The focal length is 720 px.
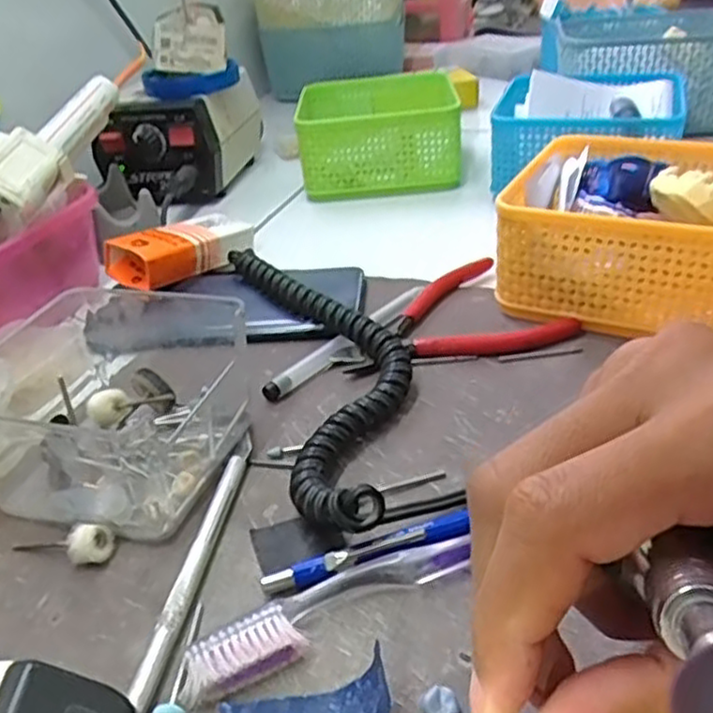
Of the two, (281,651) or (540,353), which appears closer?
(281,651)

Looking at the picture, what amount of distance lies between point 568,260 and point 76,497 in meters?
0.257

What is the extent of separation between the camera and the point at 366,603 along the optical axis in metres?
0.251

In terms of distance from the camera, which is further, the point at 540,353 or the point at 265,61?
the point at 265,61

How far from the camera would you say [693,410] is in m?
0.136

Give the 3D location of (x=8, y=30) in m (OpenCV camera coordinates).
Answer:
(-0.272, -0.255, 0.567)

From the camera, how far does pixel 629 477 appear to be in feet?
0.429

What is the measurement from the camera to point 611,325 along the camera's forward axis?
0.373m

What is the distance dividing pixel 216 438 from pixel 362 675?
0.132 metres

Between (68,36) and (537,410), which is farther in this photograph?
(68,36)

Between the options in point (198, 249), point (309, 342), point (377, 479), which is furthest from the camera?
point (198, 249)

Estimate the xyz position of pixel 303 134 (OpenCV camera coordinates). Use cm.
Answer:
(-4.1, -17.1, 55.8)

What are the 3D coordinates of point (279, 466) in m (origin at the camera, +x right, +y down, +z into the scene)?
(-0.034, 0.048, 0.314)

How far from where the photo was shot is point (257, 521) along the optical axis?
0.945 feet

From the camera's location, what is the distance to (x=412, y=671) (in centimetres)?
22.8

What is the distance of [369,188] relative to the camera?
573 millimetres

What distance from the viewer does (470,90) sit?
30.44 inches

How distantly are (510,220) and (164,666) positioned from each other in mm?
261

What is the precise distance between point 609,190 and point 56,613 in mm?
342

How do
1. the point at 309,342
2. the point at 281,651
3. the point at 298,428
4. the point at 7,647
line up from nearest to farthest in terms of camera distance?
the point at 281,651 < the point at 7,647 < the point at 298,428 < the point at 309,342

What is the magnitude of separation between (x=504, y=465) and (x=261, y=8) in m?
0.803

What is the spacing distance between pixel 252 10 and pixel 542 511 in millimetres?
817

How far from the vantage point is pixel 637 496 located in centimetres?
13.0
